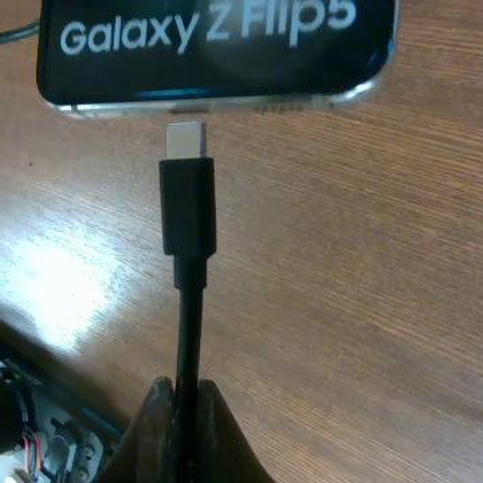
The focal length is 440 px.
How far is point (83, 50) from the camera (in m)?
0.083
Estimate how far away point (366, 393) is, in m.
0.245
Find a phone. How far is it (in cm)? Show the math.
Position in the image: (138, 55)
Edge pixels: (38, 59), (391, 59)
Span in the image = 391 - 38 = 353 px
Actual span: about 6.4 cm
Depth = focal length * actual span / span in the image = 440 * 6.4 / 353 = 8.0 cm
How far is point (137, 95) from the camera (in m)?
0.079
